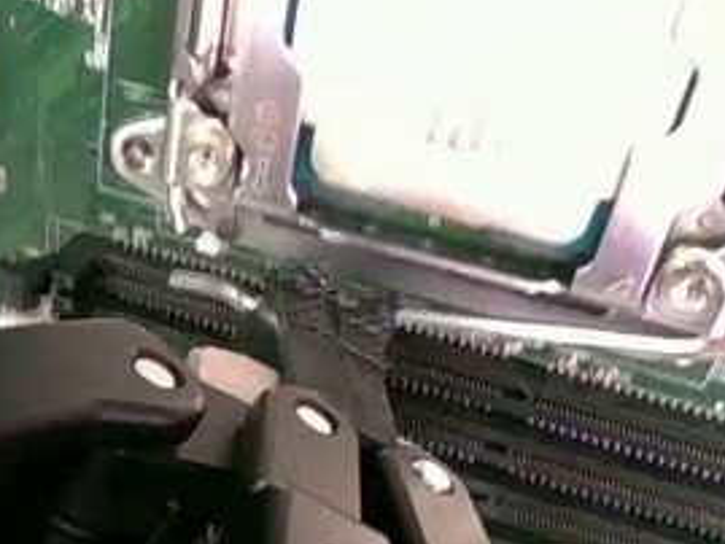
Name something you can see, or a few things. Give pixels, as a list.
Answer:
- wire locking lever [556,332]

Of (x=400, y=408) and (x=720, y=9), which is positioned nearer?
(x=720, y=9)

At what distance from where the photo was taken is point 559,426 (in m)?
0.167

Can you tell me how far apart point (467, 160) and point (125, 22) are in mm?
54

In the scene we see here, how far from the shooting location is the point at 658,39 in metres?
0.136

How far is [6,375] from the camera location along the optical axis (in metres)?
0.095

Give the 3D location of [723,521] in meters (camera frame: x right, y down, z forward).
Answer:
(0.055, 0.038, 0.167)

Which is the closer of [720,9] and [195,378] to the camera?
[195,378]

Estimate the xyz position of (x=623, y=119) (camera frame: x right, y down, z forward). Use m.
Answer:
(0.032, -0.018, 0.141)

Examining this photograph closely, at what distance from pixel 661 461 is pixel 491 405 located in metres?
0.027

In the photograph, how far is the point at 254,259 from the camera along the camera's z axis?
0.167 meters

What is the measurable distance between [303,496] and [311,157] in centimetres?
6.5

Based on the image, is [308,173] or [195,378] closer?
[195,378]

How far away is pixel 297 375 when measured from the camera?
0.132 metres

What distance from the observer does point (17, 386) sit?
0.310 feet

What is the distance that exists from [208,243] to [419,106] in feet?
0.131

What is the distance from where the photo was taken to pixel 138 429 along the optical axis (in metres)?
0.101

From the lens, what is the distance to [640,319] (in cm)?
15.6
